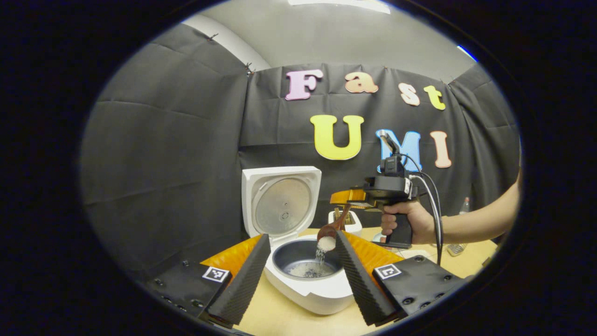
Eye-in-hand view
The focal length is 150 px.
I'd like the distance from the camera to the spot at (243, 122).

Estimated at 1008 millimeters.

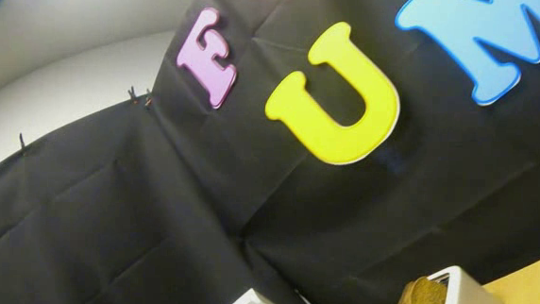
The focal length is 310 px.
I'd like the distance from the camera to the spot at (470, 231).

Estimated at 534 millimeters.

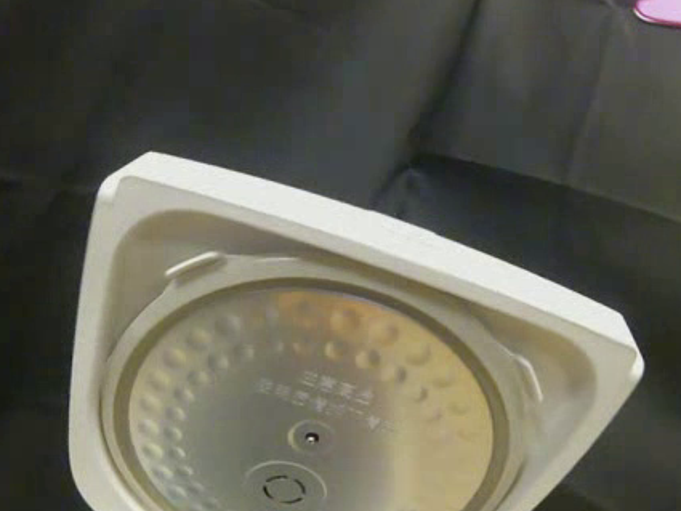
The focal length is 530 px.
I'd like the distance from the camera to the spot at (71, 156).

Estimated at 645 millimeters.

